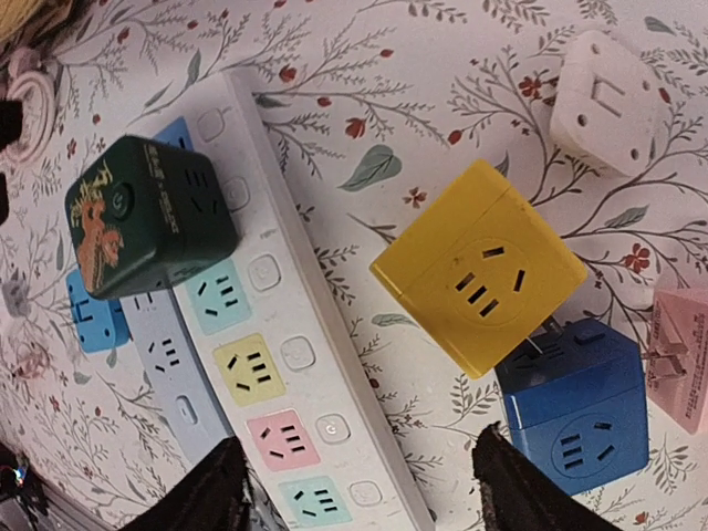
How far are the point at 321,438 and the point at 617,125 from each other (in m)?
0.209

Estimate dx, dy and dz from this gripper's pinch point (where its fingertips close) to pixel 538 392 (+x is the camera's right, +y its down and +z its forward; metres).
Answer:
(0.065, -0.005, 0.029)

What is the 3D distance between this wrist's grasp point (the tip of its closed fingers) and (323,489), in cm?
10.9

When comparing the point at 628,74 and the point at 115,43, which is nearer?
the point at 628,74

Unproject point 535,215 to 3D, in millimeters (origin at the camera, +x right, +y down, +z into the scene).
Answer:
(63, -17, 121)

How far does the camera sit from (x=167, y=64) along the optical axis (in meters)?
0.221

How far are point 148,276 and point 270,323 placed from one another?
2.51 inches

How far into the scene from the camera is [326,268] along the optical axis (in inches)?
7.88

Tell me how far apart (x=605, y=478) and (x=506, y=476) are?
0.314ft

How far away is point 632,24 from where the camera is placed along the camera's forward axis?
149 millimetres

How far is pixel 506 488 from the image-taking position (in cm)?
6.7

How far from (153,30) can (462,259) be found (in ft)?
0.916

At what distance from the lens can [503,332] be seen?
124 mm

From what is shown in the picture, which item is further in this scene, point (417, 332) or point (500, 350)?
point (417, 332)

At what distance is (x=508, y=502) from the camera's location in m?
0.065

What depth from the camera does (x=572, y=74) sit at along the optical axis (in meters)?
0.139

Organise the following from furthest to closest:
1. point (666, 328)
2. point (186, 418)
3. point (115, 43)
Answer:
point (115, 43), point (186, 418), point (666, 328)

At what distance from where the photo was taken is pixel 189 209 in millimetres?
145

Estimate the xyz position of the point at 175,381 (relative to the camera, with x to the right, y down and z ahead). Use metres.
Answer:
(-0.106, 0.069, 0.198)

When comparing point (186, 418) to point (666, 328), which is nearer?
point (666, 328)

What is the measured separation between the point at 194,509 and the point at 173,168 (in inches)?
5.15

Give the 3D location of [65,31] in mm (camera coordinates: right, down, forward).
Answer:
(-295, -236, 254)

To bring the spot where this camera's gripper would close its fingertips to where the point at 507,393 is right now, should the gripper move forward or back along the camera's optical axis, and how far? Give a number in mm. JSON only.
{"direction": "forward", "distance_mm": 34}

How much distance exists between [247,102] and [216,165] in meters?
0.041

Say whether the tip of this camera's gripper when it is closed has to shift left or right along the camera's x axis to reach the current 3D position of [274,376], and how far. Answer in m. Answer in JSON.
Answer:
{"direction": "left", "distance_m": 0.041}

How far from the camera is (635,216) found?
16.0 cm

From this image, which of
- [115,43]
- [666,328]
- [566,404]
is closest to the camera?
[566,404]
